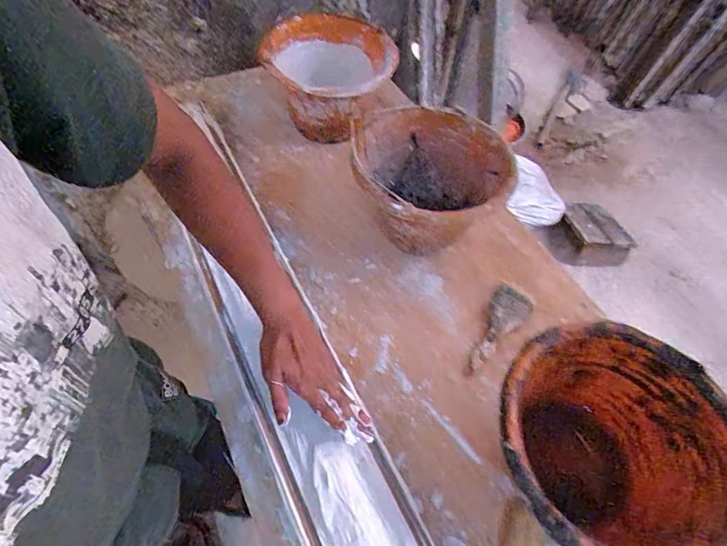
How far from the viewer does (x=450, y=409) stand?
599 mm

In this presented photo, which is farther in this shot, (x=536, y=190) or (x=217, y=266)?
(x=536, y=190)

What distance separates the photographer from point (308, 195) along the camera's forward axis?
804 mm

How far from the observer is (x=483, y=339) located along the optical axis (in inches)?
25.58

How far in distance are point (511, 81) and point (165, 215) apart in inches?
54.19

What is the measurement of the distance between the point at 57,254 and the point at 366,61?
27.57 inches

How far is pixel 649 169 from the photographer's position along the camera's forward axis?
1.879 m

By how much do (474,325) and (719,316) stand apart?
143.2cm

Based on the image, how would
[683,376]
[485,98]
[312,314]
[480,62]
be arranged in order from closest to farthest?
1. [683,376]
2. [312,314]
3. [480,62]
4. [485,98]

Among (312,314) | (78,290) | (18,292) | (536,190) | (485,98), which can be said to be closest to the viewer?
(18,292)

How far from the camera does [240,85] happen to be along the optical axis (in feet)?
3.339

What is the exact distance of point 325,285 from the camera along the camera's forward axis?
0.704 metres

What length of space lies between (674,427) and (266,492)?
1.616 feet

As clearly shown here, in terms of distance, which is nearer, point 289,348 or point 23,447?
point 23,447

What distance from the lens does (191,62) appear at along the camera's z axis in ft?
3.770

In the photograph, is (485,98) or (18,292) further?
(485,98)

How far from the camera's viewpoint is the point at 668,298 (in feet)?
5.132

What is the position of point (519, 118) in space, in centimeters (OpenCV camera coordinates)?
(63.5, -62.9, 171.9)

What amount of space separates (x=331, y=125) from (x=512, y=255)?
0.422 meters

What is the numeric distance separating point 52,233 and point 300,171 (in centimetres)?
61.4

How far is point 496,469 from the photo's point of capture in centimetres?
54.5

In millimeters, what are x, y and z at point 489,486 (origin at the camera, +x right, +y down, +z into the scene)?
(160, 270, 536)

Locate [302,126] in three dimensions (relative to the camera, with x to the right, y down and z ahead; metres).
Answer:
(-0.127, -0.304, 0.879)
